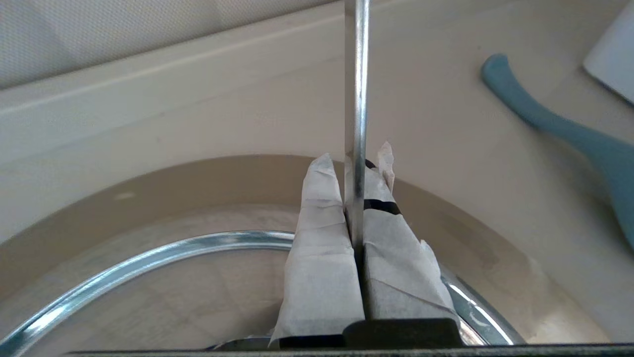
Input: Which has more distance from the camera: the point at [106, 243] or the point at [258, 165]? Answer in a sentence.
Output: Seen from the camera, of the point at [258, 165] and the point at [106, 243] the further one is the point at [258, 165].
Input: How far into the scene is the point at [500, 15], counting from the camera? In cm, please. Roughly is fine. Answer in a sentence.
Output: Looking through the camera, the point at [500, 15] is about 24 centimetres away.
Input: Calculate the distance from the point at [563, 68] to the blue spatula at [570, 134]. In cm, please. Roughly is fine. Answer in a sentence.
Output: The direct distance between the point at [563, 68] and the blue spatula at [570, 134] works out to 7 centimetres.
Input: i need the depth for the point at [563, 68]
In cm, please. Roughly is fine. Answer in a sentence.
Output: By my estimate, the point at [563, 68] is 22 centimetres from the camera.
